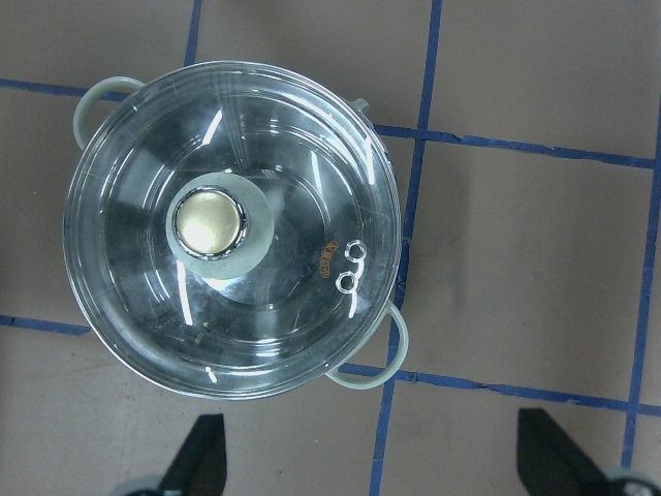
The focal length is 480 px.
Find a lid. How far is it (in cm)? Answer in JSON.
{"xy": [232, 212], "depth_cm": 28.2}
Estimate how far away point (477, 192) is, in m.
0.470
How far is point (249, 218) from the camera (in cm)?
29.0
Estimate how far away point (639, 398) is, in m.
0.459
